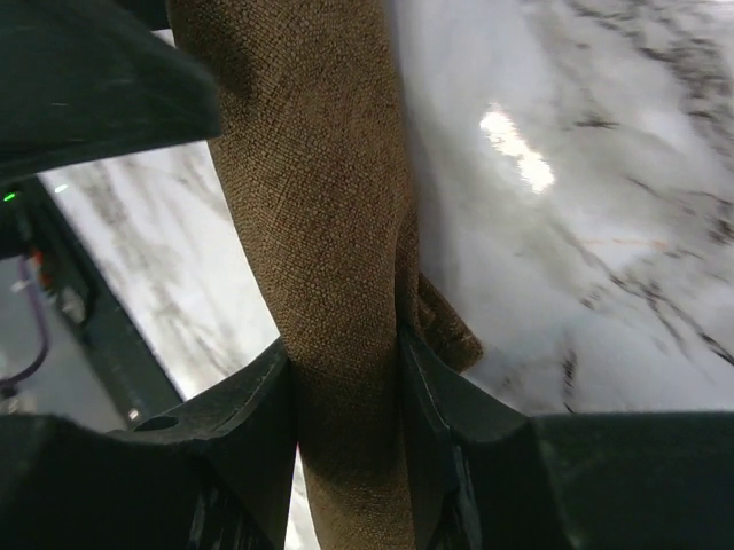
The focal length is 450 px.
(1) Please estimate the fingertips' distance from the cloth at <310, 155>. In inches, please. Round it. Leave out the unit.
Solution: 3
